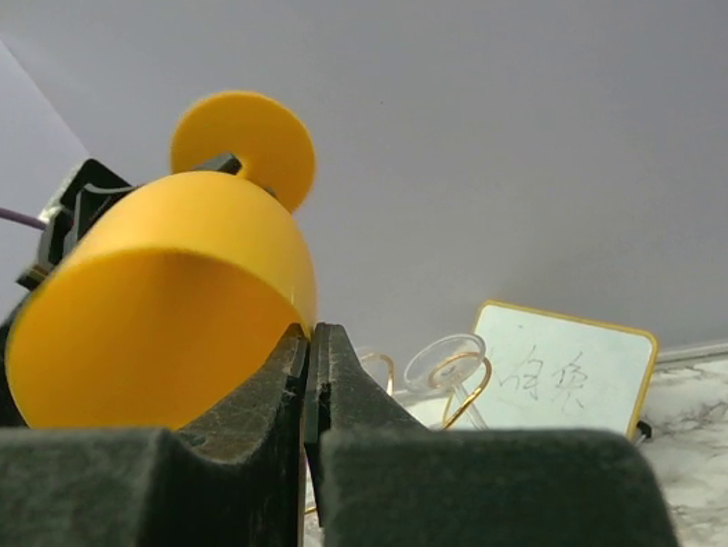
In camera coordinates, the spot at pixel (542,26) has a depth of 62.3 centimetres.
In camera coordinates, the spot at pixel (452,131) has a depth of 73.2 centimetres.
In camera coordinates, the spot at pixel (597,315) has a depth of 81.0 centimetres.
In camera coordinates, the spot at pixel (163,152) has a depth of 93.7 centimetres.
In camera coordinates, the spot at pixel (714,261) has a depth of 70.4 centimetres.
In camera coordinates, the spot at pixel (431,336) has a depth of 95.4 centimetres.
